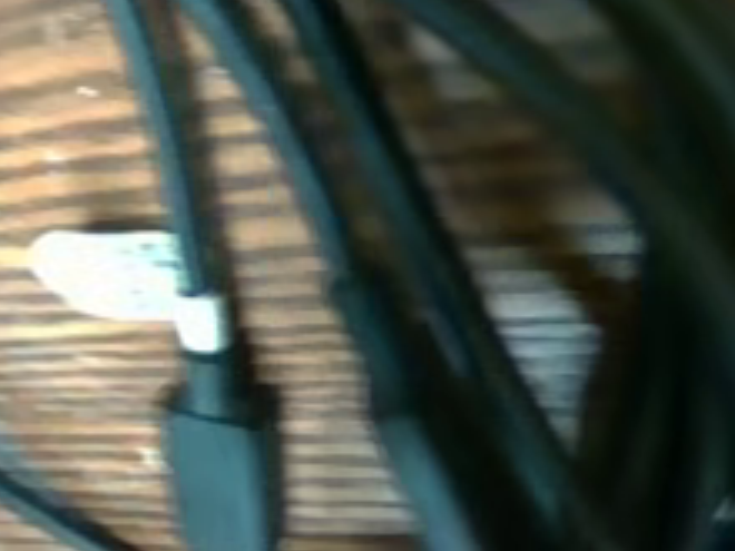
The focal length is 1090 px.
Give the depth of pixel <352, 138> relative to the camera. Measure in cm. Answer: About 9.6 cm.
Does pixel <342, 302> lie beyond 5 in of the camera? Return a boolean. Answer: False
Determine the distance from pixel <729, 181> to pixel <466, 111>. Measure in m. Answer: My estimate is 0.023 m.
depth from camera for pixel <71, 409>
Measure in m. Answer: Estimated at 0.130 m.
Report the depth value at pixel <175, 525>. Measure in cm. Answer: About 13.2 cm.
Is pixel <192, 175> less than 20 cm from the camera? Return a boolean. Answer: True
